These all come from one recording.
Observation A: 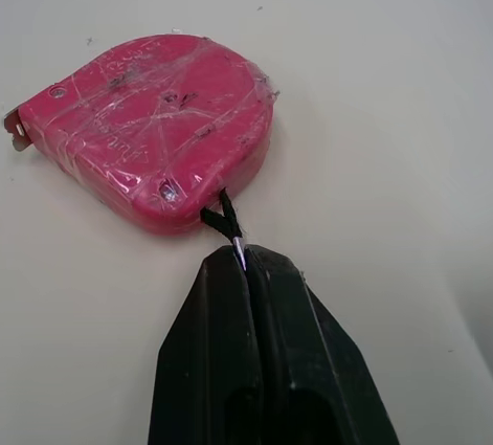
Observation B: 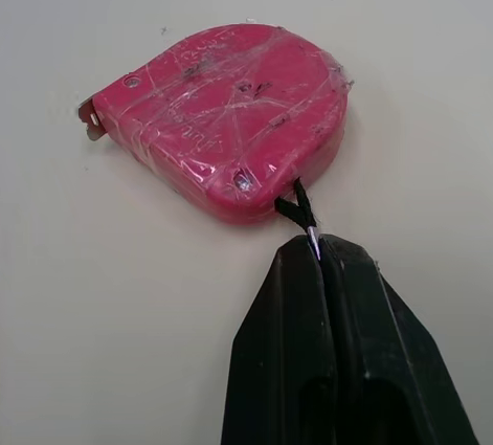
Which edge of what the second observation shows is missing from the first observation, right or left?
left
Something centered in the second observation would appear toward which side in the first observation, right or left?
left
